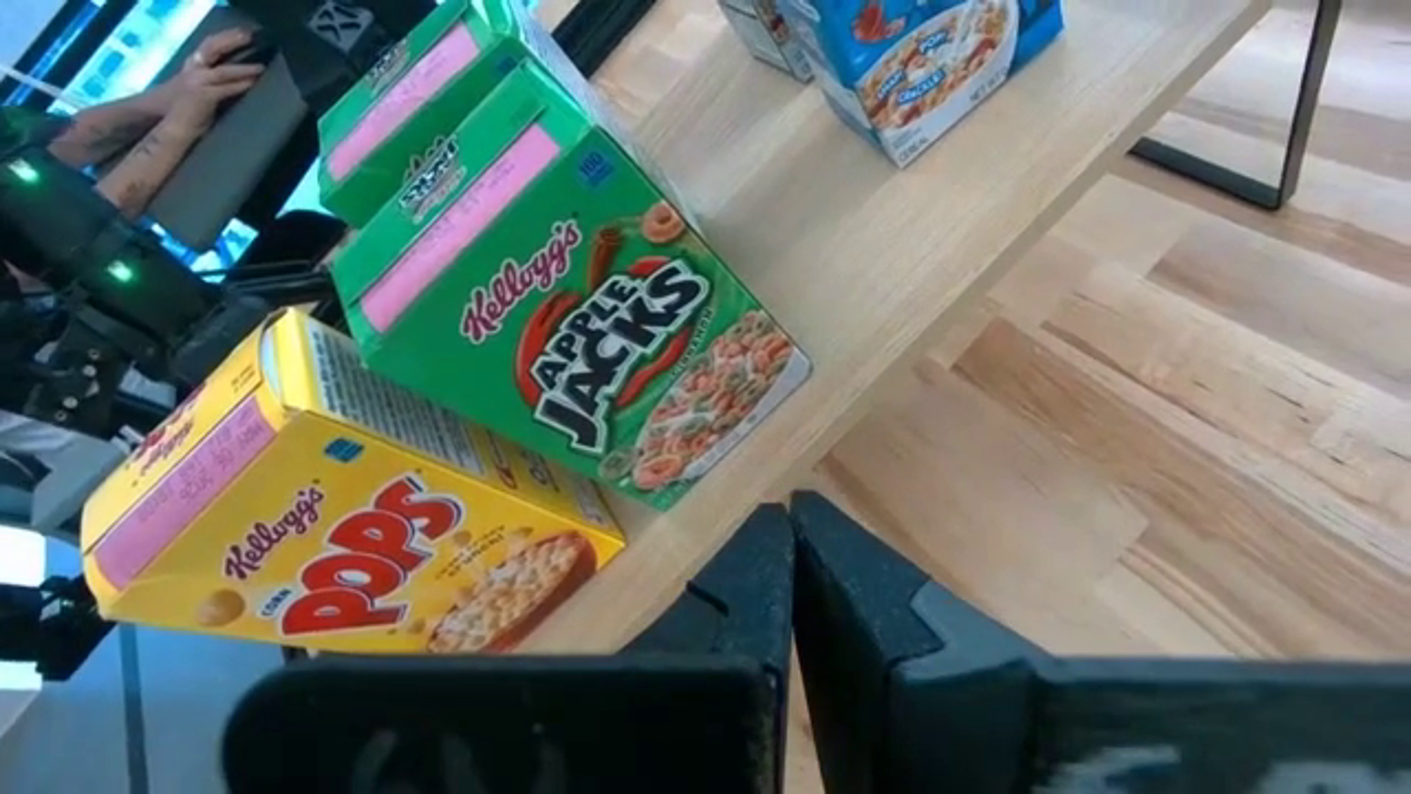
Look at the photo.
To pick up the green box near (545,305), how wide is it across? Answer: Approx. 7.1 centimeters
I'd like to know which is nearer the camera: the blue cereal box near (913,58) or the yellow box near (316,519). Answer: The yellow box
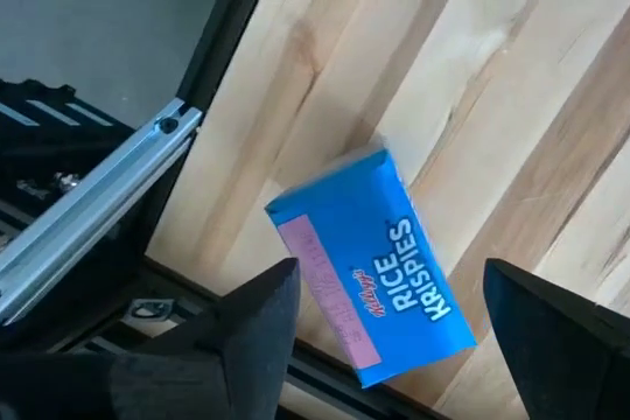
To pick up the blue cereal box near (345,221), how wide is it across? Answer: Approx. 3.8 centimeters
